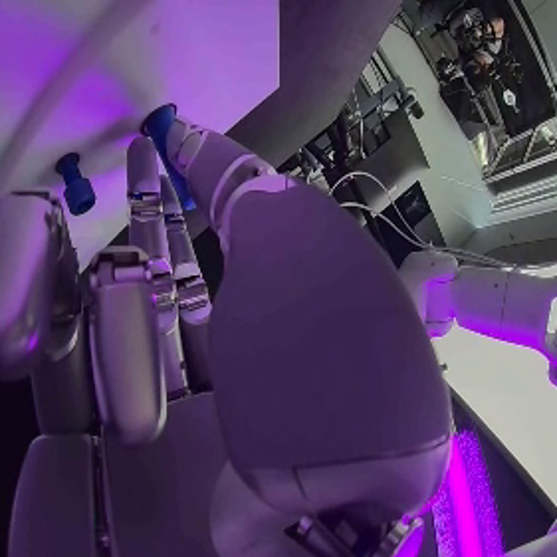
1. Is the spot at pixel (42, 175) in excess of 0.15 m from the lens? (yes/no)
no
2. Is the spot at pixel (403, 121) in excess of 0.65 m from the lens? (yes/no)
yes
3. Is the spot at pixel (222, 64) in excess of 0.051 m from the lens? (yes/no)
yes
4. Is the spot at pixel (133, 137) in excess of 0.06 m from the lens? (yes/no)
yes
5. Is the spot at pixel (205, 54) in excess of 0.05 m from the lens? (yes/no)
yes
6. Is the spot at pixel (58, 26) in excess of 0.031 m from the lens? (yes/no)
yes
